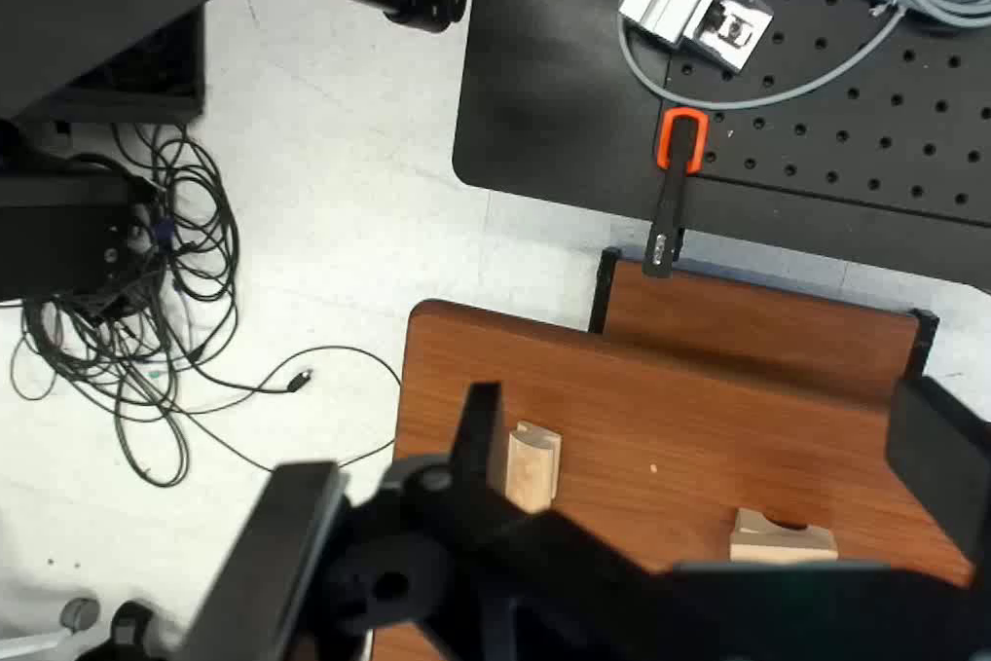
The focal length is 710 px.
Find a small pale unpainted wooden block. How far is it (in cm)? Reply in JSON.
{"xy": [767, 542], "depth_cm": 44.7}
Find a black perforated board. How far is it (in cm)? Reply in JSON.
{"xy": [940, 136], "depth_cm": 43.6}
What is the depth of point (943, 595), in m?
0.09
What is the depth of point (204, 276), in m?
1.42
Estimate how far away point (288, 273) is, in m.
1.38
